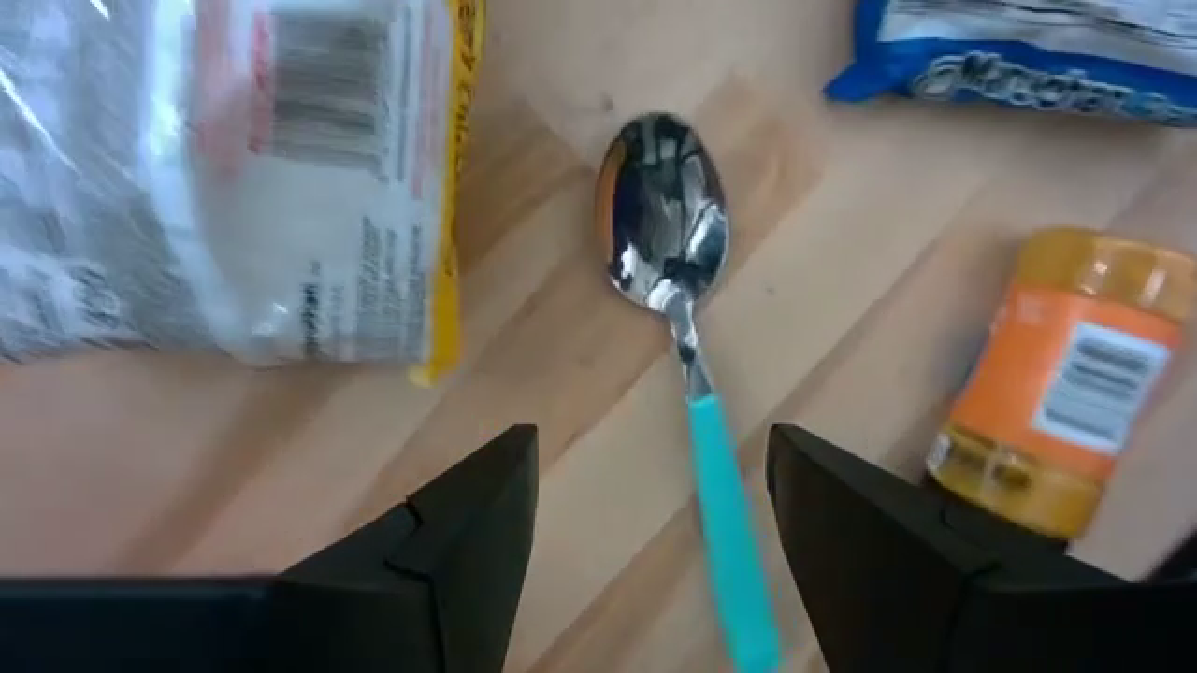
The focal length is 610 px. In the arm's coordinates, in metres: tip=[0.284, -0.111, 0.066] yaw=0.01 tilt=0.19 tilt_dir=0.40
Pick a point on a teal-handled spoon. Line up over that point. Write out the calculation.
Teal-handled spoon: at (683, 335)
Going straight down, the gripper lands at: (591, 334)
Offset right in the picture ≈ 0.028 m
Offset up in the picture ≈ 0.000 m
Picture right, in the arm's axes = (cos(yaw), sin(yaw)) = (cos(0.01), sin(0.01)) = (1.000, 0.010)
Picture up, in the arm's axes = (-sin(yaw), cos(yaw)) = (-0.010, 1.000)
Move = offset right * picture right + offset up * picture up = 0.028 * (1.000, 0.010) + 0.000 * (-0.010, 1.000) = (0.028, 0.000) m
Target = tip + move = (0.284, -0.111) + (0.028, 0.000) = (0.312, -0.111) m
Distance to move = sqrt(0.028^2 + 0.000^2) = 0.028 m
Already lined up (within 0.02 m)? 0.028 >= 0.02, so no
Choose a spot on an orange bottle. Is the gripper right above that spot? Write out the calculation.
Orange bottle: at (1057, 376)
Going straight down, the gripper lands at: (591, 334)
Offset right in the picture ≈ 0.129 m
Offset up in the picture ≈ -0.008 m
Picture right, in the arm's axes = (cos(yaw), sin(yaw)) = (cos(0.01), sin(0.01)) = (1.000, 0.010)
Picture up, in the arm's axes = (-sin(yaw), cos(yaw)) = (-0.010, 1.000)
Move = offset right * picture right + offset up * picture up = 0.129 * (1.000, 0.010) + (-0.008) * (-0.010, 1.000) = (0.129, -0.007) m
Target = tip + move = (0.284, -0.111) + (0.129, -0.007) = (0.413, -0.118) m
Distance to move = sqrt(0.129^2 + (-0.007)^2) = 0.129 m
Lined up (within 0.02 m)? 0.129 >= 0.02, so no
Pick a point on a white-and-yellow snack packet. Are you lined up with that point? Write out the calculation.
White-and-yellow snack packet: at (227, 171)
Going straight down, the gripper lands at: (591, 334)
Offset right in the picture ≈ -0.078 m
Offset up in the picture ≈ 0.049 m
Picture right, in the arm's axes = (cos(yaw), sin(yaw)) = (cos(0.01), sin(0.01)) = (1.000, 0.010)
Picture up, in the arm's axes = (-sin(yaw), cos(yaw)) = (-0.010, 1.000)
Move = offset right * picture right + offset up * picture up = -0.078 * (1.000, 0.010) + 0.049 * (-0.010, 1.000) = (-0.078, 0.048) m
Target = tip + move = (0.284, -0.111) + (-0.078, 0.048) = (0.206, -0.063) m
Distance to move = sqrt((-0.078)^2 + 0.048^2) = 0.092 m
Lined up (within 0.02 m)? 0.092 >= 0.02, so no
